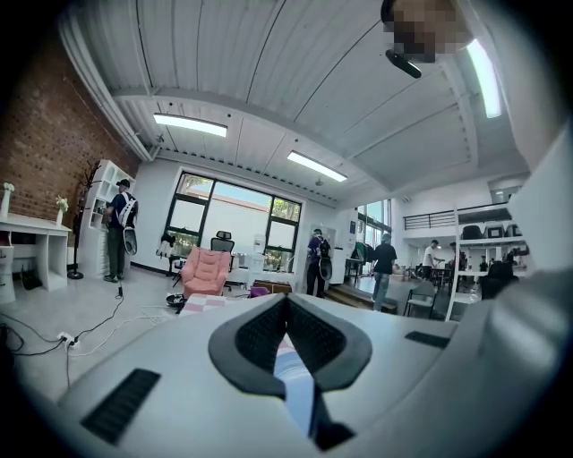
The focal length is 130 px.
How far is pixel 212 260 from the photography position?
6.602 ft

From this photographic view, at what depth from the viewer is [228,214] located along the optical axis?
339.6cm

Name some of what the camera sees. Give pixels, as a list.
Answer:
- plate [295, 380]

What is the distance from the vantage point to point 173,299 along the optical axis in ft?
4.689

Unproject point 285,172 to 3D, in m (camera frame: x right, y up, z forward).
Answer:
(-0.010, 1.378, 3.162)

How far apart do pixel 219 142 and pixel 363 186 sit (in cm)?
349.6

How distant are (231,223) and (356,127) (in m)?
3.352

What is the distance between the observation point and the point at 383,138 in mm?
1532

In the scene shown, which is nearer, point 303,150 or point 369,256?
point 303,150

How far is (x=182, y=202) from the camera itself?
114.25 inches

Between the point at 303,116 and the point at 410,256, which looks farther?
the point at 410,256

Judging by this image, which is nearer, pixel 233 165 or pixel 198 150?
pixel 198 150

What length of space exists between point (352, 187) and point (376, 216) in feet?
8.766

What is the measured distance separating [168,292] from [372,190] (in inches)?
194.85

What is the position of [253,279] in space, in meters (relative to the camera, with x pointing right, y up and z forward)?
(-0.726, -1.175, 2.942)

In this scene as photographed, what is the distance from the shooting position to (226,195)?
3.392 metres

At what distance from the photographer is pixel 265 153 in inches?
99.93

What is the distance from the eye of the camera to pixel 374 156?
2023 millimetres
